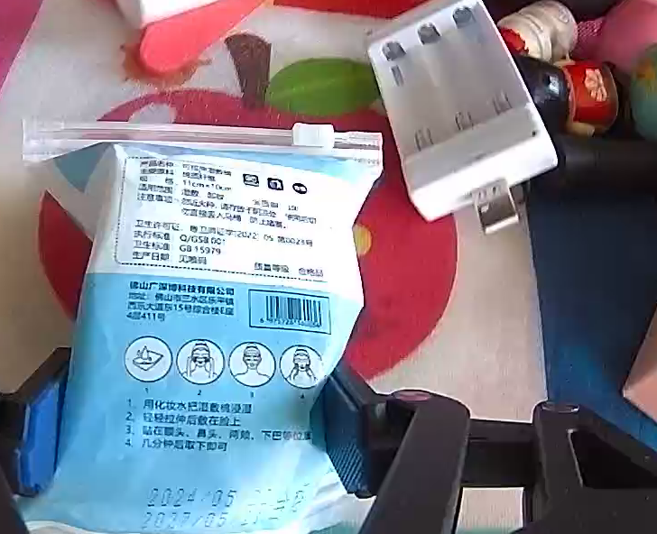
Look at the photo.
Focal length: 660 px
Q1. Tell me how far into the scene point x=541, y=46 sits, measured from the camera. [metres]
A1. Around 0.245 m.

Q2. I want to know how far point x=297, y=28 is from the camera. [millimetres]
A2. Close to 255 mm.

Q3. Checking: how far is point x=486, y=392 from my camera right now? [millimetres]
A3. About 191 mm from the camera.

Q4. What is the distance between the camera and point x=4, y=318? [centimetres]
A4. 17.3 cm, roughly.

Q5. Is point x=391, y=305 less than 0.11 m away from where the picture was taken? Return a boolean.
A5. false

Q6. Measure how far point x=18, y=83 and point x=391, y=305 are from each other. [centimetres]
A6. Estimated: 15.2 cm.

